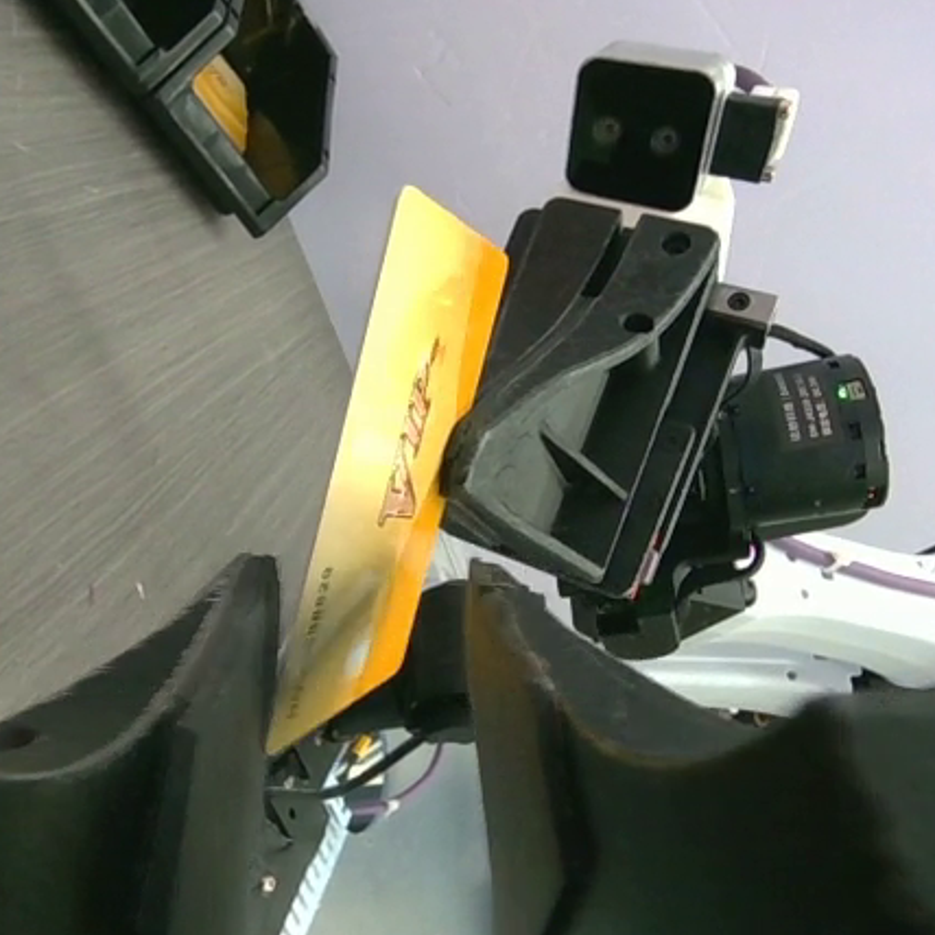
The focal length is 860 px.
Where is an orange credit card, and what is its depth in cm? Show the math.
Pixel: (442, 274)
Endpoints: (329, 719), (457, 220)
Size in pixels = √((457 − 329)² + (719 − 220)²) = 515 px
Physical size ≈ 8.5 cm
Depth = focal length × physical size ÷ size in pixels = 860 × 8.5 ÷ 515 = 14.2 cm
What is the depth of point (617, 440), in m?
0.23
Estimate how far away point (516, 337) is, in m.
0.20
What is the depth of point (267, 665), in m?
0.13
